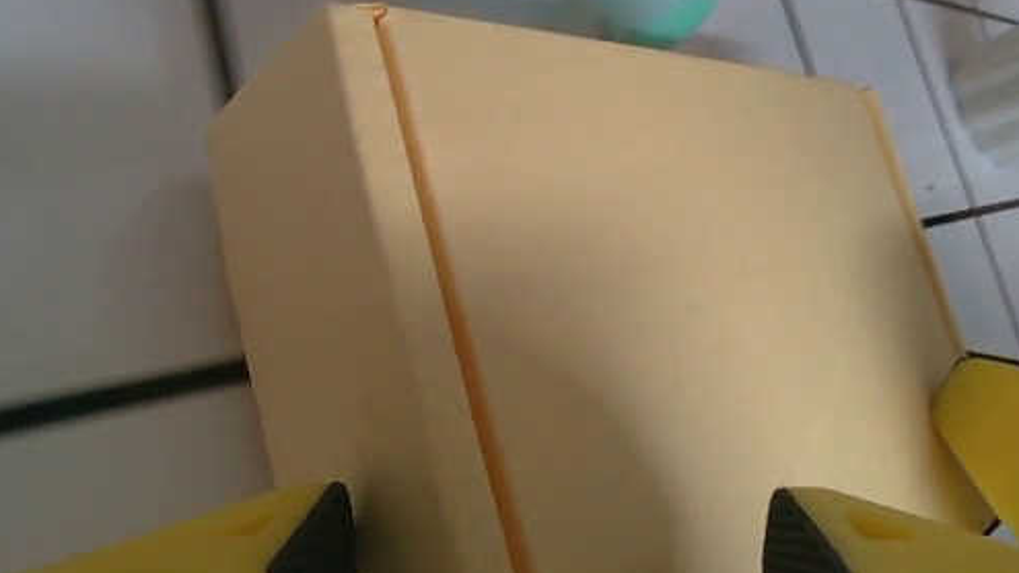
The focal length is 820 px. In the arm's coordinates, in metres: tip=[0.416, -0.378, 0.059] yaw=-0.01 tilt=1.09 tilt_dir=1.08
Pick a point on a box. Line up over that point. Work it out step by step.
Box: pixel (575, 295)
Going straight down, the gripper lands at: (562, 524)
Error right in the picture ≈ 0.000 m
Error up in the picture ≈ 0.028 m
Picture right, in the arm's axes = (cos(yaw), sin(yaw)) = (cos(-0.01), sin(-0.01)) = (1.000, -0.010)
Picture up, in the arm's axes = (-sin(yaw), cos(yaw)) = (0.010, 1.000)
Move = error right * picture right + error up * picture up = 0.000 * (1.000, -0.010) + 0.028 * (0.010, 1.000) = (0.000, 0.028) m
Goal = tip + move = (0.416, -0.378) + (0.000, 0.028) = (0.416, -0.350) m
Length of the move = sqrt(0.000^2 + 0.028^2) = 0.028 m
Lined up already (within 0.02 m)? 0.028 >= 0.02, so no
